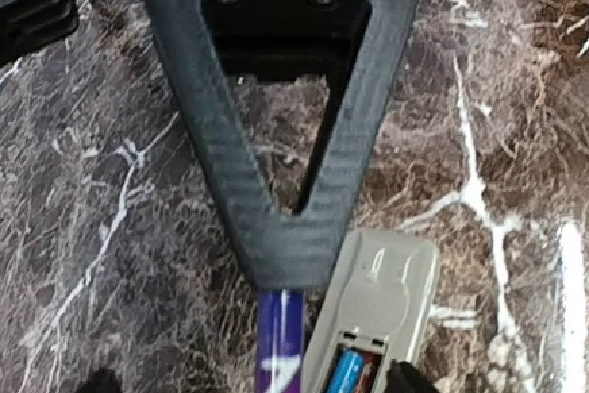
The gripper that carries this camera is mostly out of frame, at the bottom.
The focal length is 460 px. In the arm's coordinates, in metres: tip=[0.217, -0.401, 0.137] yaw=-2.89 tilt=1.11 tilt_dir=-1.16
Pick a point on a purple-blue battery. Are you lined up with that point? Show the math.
Purple-blue battery: at (280, 308)
Spot straight below the gripper: (255, 390)
Error right in the image ≈ 0.009 m
Error up in the image ≈ 0.015 m
Image right, in the arm's axes = (cos(yaw), sin(yaw)) = (cos(-2.89), sin(-2.89)) = (-0.969, -0.249)
Image up, in the arm's axes = (-sin(yaw), cos(yaw)) = (0.249, -0.969)
Move = error right × image right + error up × image up = 0.009 × (-0.969, -0.249) + 0.015 × (0.249, -0.969) = (-0.005, -0.017) m
New position = tip + move = (0.217, -0.401) + (-0.005, -0.017) = (0.212, -0.418) m
Length of the move = √((-0.005)² + (-0.017)²) = 0.018 m
Lined up (within 0.02 m)? 0.018 < 0.02, so yes
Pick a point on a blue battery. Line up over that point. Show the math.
Blue battery: at (350, 366)
Spot straight below the gripper: (255, 390)
Error right in the image ≈ 0.010 m
Error up in the image ≈ 0.022 m
Image right, in the arm's axes = (cos(yaw), sin(yaw)) = (cos(-2.89), sin(-2.89)) = (-0.969, -0.249)
Image up, in the arm's axes = (-sin(yaw), cos(yaw)) = (0.249, -0.969)
Move = error right × image right + error up × image up = 0.010 × (-0.969, -0.249) + 0.022 × (0.249, -0.969) = (-0.004, -0.024) m
New position = tip + move = (0.217, -0.401) + (-0.004, -0.024) = (0.213, -0.425) m
Length of the move = √((-0.004)² + (-0.024)²) = 0.024 m
Lined up already (within 0.02 m)? 0.024 ≥ 0.02, so no
